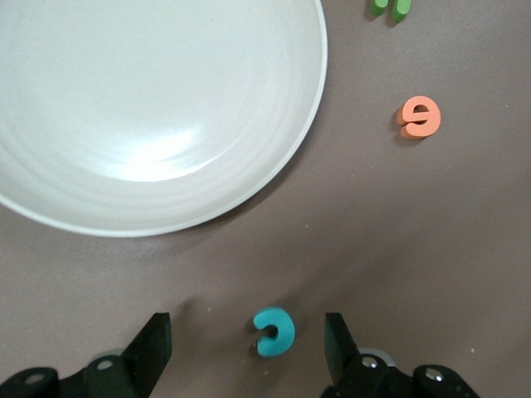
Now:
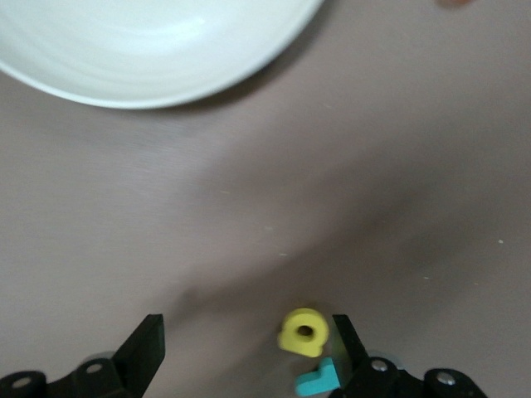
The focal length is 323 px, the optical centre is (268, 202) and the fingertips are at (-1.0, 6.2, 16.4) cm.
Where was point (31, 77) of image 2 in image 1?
[35, 210]
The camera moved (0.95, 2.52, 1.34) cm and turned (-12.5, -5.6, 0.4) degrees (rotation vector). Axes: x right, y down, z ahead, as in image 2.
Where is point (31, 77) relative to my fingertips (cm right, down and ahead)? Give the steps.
In image 1: (35, 210)
Lens distortion: small
With the camera's turn undone = (35, 210) rotated by (12.5, 5.6, -0.4) degrees = (76, 142)
Shift in y = 142 - 77 = 65 px
Pixels from centre = 142 - 202 = -60 px
Depth = (focal length · move down - pixels from centre · move ahead) / shift = (323 · 2.52 - (-60) · 1.34) / 65 = (813.96 - (-80.4)) / 65 = 894.36 / 65 = 13.8 cm
Right of the camera = (x - centre x) · depth / focal length = (31 - 268) · 13.8 / 323 = -10.1 cm
Down from the camera = (y - centre y) · depth / focal length = (77 - 202) · 13.8 / 323 = -5.3 cm
From the fingertips = (right, down, depth) - fingertips = (-10.1, -5.3, 13.8) - (-1.0, 6.2, 16.4) = (-9.1, -11.5, -2.6) cm
Between the fingers? no
